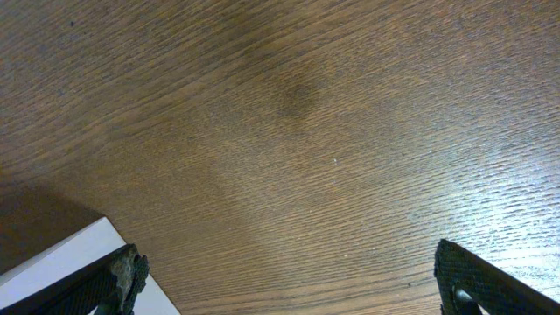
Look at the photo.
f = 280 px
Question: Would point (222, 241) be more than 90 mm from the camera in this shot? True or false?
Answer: true

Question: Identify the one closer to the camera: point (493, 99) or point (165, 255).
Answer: point (493, 99)

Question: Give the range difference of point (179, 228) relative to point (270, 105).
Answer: 39 mm

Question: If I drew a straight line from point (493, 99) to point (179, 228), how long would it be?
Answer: 205 mm

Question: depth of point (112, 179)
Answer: 201 mm

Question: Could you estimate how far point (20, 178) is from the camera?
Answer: 217 mm

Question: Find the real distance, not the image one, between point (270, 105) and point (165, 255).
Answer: 141 mm

